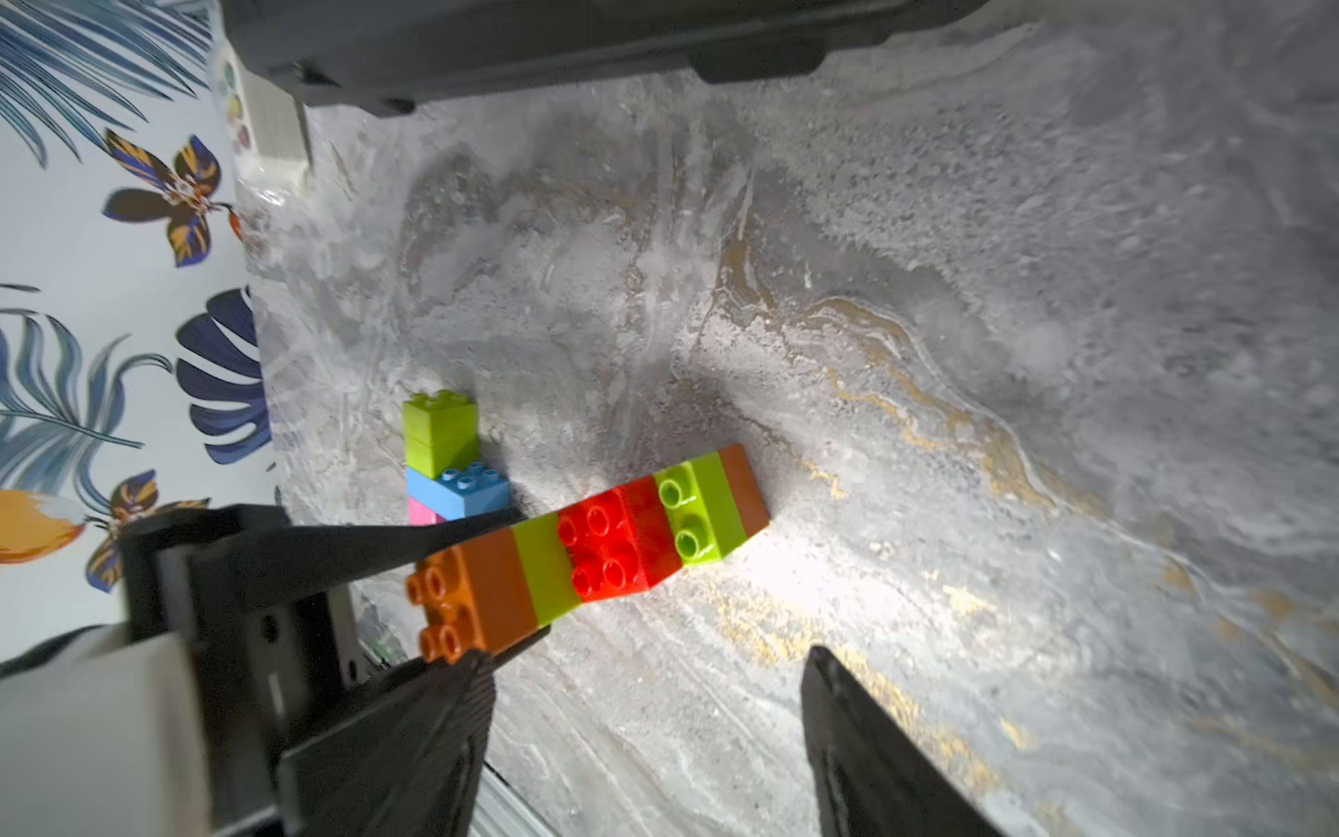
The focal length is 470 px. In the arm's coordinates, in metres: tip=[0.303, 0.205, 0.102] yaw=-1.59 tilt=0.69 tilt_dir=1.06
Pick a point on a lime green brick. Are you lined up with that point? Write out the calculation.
Lime green brick: at (694, 495)
Spot straight below the gripper: (807, 524)
Offset right in the image: about -0.024 m
Offset up in the image: about 0.017 m
Image right, in the arm's axes = (cos(yaw), sin(yaw)) = (cos(-1.59), sin(-1.59)) = (-0.019, -1.000)
Image up, in the arm's axes = (-sin(yaw), cos(yaw)) = (1.000, -0.019)
Move = offset right * image right + offset up * image up = -0.024 * (-0.019, -1.000) + 0.017 * (1.000, -0.019) = (0.017, 0.024) m
Target = tip + move = (0.303, 0.205) + (0.017, 0.024) = (0.320, 0.229) m
Distance to move = sqrt(0.017^2 + 0.024^2) = 0.029 m
Lined up (within 0.02 m)? 0.029 >= 0.02, so no
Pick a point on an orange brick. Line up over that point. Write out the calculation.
Orange brick: at (467, 585)
Spot straight below the gripper: (807, 524)
Offset right in the image: about -0.069 m
Offset up in the image: about -0.004 m
Image right, in the arm's axes = (cos(yaw), sin(yaw)) = (cos(-1.59), sin(-1.59)) = (-0.019, -1.000)
Image up, in the arm's axes = (-sin(yaw), cos(yaw)) = (1.000, -0.019)
Move = offset right * image right + offset up * image up = -0.069 * (-0.019, -1.000) + (-0.004) * (1.000, -0.019) = (-0.003, 0.069) m
Target = tip + move = (0.303, 0.205) + (-0.003, 0.069) = (0.300, 0.274) m
Distance to move = sqrt((-0.003)^2 + 0.069^2) = 0.069 m
Lined up before moving (within 0.02 m)? 0.069 >= 0.02, so no
